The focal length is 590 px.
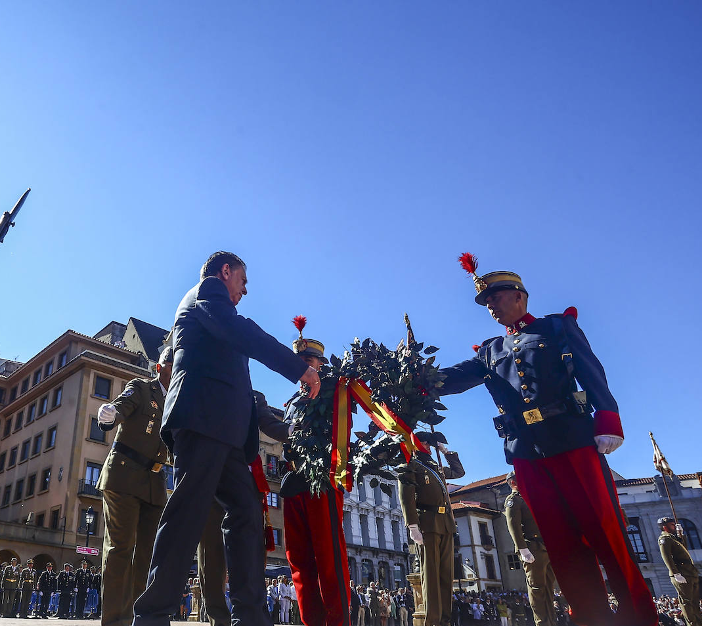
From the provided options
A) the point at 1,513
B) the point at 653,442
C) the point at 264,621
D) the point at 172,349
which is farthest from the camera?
the point at 1,513

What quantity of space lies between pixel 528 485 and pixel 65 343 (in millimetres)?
40998

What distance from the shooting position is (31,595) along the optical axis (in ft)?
65.4

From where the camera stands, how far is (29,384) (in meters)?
41.5

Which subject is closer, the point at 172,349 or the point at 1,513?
the point at 172,349

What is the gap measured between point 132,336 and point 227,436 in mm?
45751

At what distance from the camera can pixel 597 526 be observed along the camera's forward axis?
3.50 meters

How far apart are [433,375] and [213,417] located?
200cm

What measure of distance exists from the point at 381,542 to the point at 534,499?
1968 inches

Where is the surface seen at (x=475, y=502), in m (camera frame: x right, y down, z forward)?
(11.58, 17.71, 54.59)

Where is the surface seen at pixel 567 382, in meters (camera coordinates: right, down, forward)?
(1.42, 0.46, 3.91)

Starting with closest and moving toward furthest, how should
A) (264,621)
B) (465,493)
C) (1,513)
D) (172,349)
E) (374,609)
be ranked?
(264,621) → (172,349) → (374,609) → (1,513) → (465,493)

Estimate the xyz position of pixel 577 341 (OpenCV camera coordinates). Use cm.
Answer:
(153, 20, 404)

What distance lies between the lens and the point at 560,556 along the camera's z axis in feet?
12.1

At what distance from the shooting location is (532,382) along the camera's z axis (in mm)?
4010

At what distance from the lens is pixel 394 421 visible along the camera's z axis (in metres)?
4.73

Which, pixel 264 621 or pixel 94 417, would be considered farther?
pixel 94 417

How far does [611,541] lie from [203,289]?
9.47ft

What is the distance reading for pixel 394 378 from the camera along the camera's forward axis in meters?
4.90

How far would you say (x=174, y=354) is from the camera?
12.1ft

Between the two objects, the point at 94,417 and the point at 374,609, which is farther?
the point at 94,417

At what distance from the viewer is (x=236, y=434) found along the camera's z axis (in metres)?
3.39

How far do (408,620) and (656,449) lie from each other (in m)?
16.2
